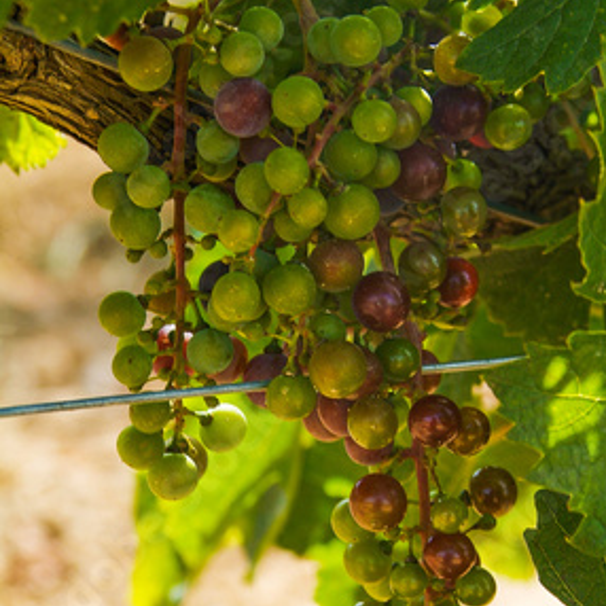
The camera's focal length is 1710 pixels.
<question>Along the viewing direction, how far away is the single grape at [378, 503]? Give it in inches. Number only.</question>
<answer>14.4</answer>
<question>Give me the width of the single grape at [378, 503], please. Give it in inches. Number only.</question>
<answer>0.5</answer>
